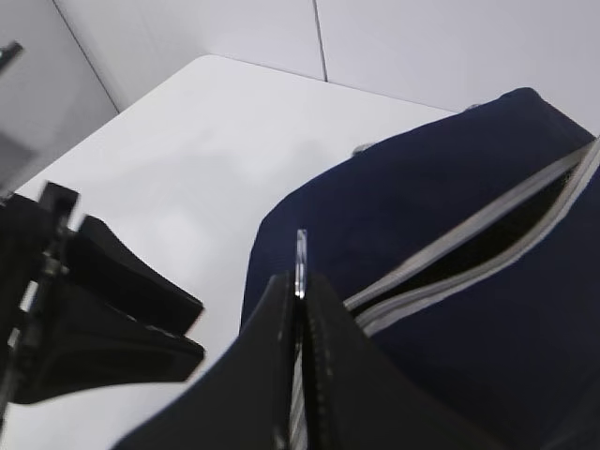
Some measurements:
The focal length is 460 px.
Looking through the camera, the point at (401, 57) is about 62 centimetres away.
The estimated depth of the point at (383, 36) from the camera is 61 centimetres.
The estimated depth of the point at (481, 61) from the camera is 56 centimetres.
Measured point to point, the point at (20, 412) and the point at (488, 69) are 62 centimetres apart.
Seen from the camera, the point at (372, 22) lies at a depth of 61 centimetres.
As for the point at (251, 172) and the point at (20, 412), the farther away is the point at (251, 172).
